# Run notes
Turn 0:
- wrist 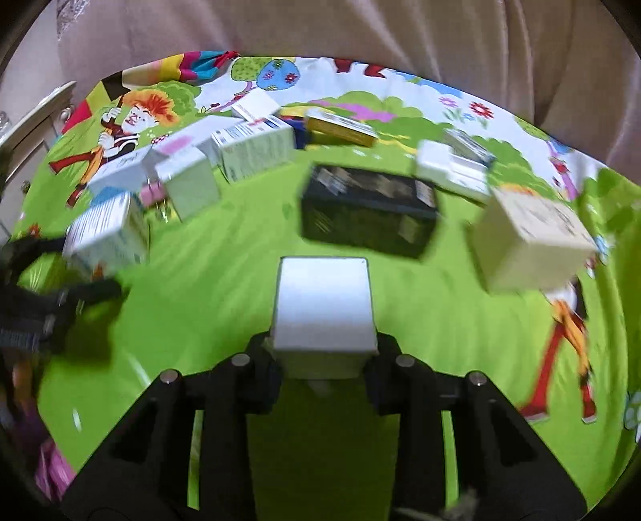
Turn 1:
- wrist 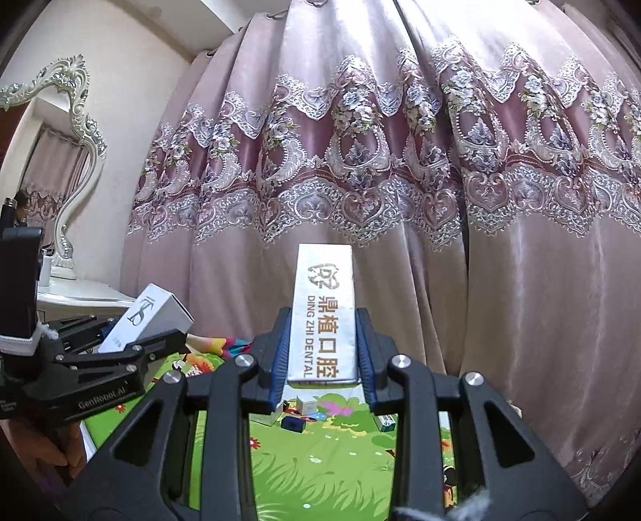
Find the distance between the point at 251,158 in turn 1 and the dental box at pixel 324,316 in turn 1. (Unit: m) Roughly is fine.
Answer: roughly 0.90 metres
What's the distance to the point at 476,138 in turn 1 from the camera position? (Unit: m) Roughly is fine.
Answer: About 0.47 metres.
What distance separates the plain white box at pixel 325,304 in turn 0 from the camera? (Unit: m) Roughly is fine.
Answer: It's roughly 0.09 metres from the lens.
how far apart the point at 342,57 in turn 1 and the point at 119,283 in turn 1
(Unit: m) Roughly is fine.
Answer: That's roughly 1.35 metres.
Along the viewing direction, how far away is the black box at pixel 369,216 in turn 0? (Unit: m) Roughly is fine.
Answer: I'd say 0.13 metres.
